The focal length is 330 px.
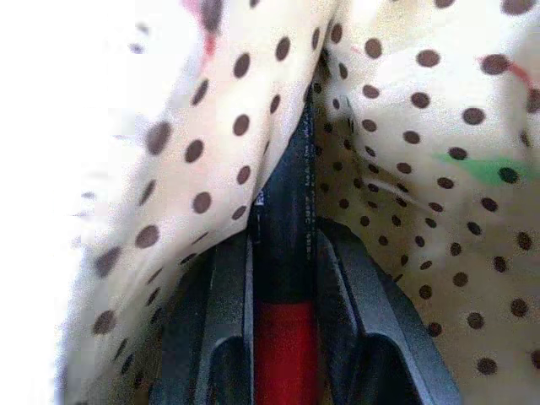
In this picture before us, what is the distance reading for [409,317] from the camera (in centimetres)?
6.3

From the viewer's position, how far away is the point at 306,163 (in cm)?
8.1

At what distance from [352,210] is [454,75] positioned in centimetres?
5.8

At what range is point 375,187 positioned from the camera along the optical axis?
0.106m

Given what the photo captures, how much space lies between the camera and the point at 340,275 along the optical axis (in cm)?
7.1

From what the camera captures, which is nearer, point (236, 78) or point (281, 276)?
point (236, 78)

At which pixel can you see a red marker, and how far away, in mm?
[286,355], 86 mm

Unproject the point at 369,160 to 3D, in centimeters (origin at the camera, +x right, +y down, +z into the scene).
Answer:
(3.0, -1.2, 9.7)

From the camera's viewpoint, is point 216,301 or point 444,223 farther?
point 444,223

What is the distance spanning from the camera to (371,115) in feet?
0.275

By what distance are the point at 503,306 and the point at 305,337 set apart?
49mm

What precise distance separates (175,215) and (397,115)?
0.183 ft

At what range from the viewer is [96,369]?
0.064m

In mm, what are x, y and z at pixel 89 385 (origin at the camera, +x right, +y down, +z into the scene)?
(-34, 35, 63)

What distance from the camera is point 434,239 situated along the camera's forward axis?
9.5cm

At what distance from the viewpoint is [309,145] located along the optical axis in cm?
8.0

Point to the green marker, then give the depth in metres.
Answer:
(489, 169), 0.073 metres
